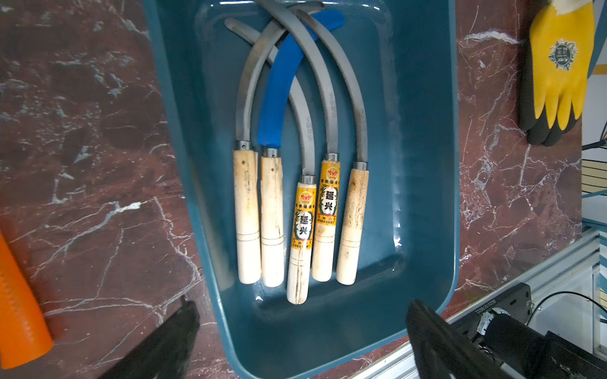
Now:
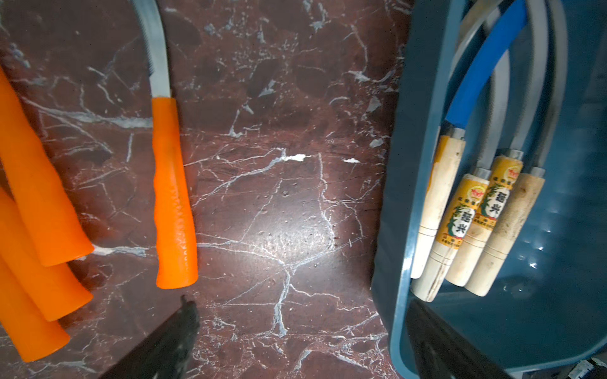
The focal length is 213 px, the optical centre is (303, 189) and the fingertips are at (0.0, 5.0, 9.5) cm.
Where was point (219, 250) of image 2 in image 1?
[74, 312]
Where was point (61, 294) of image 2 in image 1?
out of view
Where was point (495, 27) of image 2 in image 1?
[276, 60]
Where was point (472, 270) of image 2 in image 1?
[332, 263]
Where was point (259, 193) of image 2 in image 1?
[102, 247]
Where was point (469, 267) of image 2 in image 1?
[325, 262]
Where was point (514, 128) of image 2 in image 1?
[324, 135]
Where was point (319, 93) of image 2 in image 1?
[137, 146]
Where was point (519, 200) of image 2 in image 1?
[353, 193]
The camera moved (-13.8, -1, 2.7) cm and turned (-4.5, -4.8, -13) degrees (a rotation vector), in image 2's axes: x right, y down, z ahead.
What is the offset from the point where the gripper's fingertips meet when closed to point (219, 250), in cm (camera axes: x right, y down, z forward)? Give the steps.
Match in image 1: (74, 312)
Lens distortion: small
Corrected for the turn = (74, 312) rotated by (4.5, 4.8, 13) degrees = (98, 236)
Shift in x = 98 - 219 = -121 px
Pixels from centre = 98 - 303 = -205 px
Depth = (focal length × move right - pixels from centre × move ahead) / shift = (213 × (-13.8) - (-205) × 2.7) / (-121) = (-2939.4 - (-553.5)) / (-121) = -2385.9 / (-121) = 19.7 cm
Right of the camera ≈ -7.8 cm
Down from the camera ≈ 5.3 cm
From the fingertips = (right, down, depth) - fingertips = (-7.8, 5.3, 19.7) - (0.0, 5.0, 9.5) = (-7.8, 0.3, 10.2) cm
Between the fingers? no
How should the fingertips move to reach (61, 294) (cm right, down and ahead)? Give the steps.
Match in image 1: out of view, so can't triangulate
Estimated depth ≈ 16.8 cm
Right of the camera ≈ -19.1 cm
Down from the camera ≈ 7.8 cm
From the fingertips = (right, down, depth) - fingertips = (-19.1, 7.8, 16.8) - (0.0, 5.0, 9.5) = (-19.1, 2.8, 7.3) cm
Between the fingers? no
